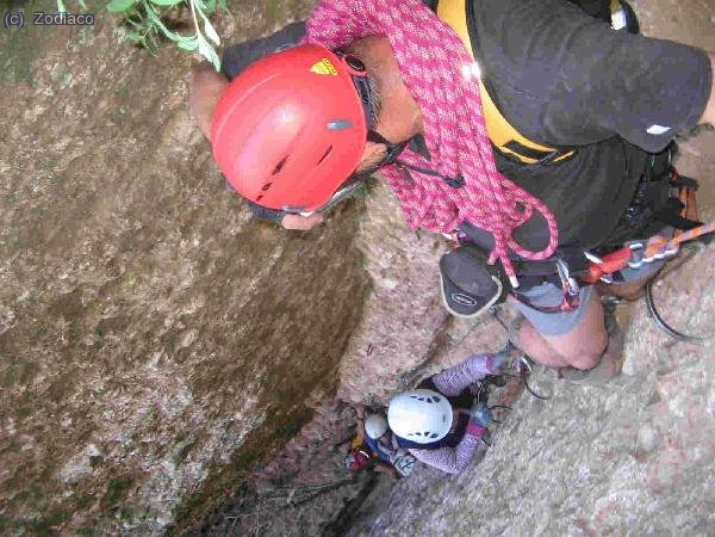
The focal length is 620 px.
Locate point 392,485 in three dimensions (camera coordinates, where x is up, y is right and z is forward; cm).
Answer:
(-202, 33, 574)

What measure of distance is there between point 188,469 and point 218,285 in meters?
1.60

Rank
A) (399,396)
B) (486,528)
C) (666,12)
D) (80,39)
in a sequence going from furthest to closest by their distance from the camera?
(399,396), (486,528), (666,12), (80,39)

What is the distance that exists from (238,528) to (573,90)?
4.79 metres

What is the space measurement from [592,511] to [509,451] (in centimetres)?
117

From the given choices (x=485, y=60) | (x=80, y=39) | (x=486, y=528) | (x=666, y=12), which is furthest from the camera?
(x=486, y=528)

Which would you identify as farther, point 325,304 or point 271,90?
point 325,304

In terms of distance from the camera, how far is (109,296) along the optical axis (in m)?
2.97

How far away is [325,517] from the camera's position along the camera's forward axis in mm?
5695

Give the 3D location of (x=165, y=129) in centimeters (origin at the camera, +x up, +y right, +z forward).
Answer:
(61, -85, 271)

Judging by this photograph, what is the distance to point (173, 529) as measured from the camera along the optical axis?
4.58 metres

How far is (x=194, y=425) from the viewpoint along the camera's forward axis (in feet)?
13.2

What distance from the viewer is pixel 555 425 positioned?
3766 millimetres

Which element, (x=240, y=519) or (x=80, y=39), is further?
(x=240, y=519)

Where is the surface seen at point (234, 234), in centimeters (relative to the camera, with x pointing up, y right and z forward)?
(18, -66, 331)

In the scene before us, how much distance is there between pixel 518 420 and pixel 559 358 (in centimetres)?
80

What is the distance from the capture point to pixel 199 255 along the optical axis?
10.5ft

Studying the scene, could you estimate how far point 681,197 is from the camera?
2916 millimetres

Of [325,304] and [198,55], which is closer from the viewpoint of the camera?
[198,55]

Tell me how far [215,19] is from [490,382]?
12.2 ft

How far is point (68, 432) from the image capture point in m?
3.29

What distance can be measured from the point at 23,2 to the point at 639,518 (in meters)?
3.30

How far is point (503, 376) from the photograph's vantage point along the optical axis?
5.11 m
